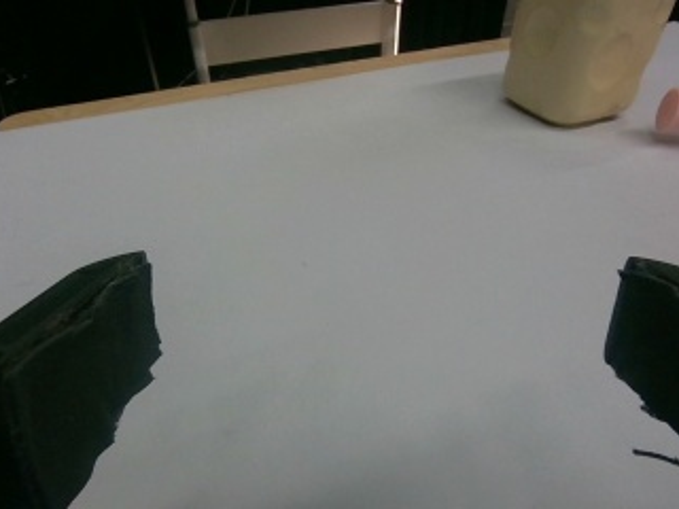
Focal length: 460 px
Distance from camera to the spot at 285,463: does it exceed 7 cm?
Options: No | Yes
Yes
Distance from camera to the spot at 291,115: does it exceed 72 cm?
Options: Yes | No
No
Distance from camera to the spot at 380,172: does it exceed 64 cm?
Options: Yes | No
No
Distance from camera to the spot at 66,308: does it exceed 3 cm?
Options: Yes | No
Yes
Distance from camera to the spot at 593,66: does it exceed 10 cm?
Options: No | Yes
Yes
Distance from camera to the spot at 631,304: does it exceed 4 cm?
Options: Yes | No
Yes
